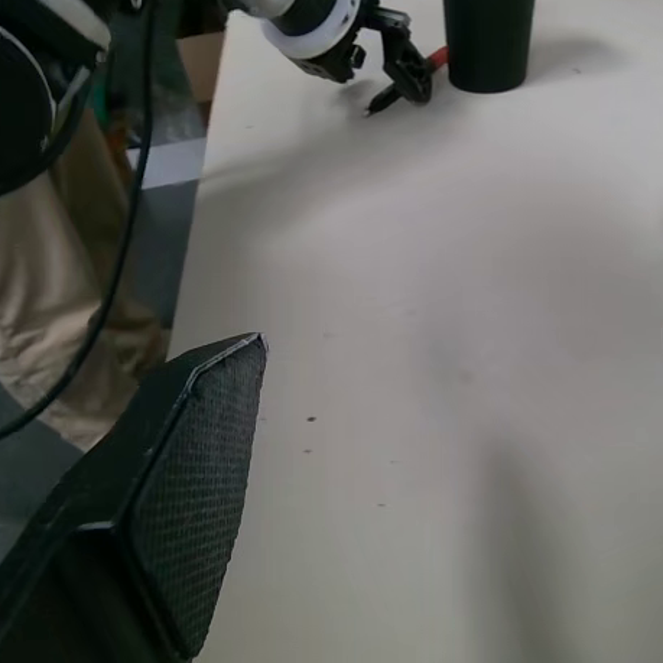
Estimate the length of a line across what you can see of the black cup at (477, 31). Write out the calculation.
Physical size ≈ 6.0 cm
Edges: (447, 31), (530, 31)
Size in pixels = 530 − 447 = 83 px
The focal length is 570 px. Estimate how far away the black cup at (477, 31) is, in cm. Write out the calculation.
Distance = focal length × physical size / size in pixels = 570 × 6.0 / 83 = 41.2 cm
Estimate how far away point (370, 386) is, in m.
0.230
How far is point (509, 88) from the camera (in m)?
0.432
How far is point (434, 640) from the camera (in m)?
0.159
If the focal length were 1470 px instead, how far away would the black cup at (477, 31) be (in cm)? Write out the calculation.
Distance = focal length × physical size / size in pixels = 1470 × 6.0 / 83 = 106.3 cm
